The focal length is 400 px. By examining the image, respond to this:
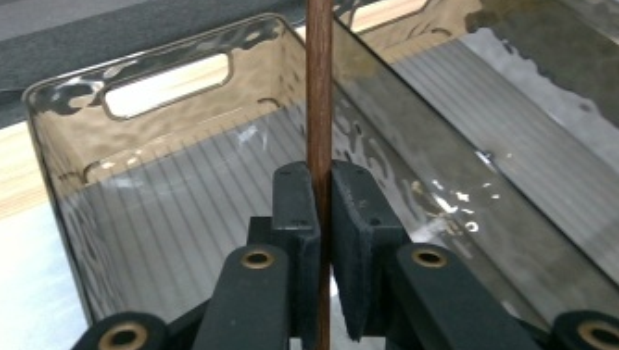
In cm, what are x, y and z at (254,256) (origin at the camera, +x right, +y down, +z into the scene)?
(-1.0, 1.4, 7.0)

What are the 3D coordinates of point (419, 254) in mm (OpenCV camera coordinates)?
(19, 14, 71)

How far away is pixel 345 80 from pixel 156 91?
12.5 cm

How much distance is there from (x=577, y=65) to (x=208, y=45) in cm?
25.7

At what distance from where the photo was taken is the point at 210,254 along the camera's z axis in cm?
23.7

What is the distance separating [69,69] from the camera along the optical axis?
1.20 meters

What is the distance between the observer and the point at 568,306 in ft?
0.64

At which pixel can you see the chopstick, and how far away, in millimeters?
(319, 75), 94 millimeters

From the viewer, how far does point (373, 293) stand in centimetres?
7.9

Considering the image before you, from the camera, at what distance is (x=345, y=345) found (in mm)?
218

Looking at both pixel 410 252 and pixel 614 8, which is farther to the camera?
pixel 614 8

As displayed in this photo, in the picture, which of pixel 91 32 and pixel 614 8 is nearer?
pixel 614 8

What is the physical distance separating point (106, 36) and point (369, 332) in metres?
1.47

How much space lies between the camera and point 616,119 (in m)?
0.29

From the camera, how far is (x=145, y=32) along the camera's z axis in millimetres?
1309

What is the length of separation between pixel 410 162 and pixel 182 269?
0.15 meters

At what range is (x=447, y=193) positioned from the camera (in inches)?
9.32

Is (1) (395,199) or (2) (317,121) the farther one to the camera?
(1) (395,199)
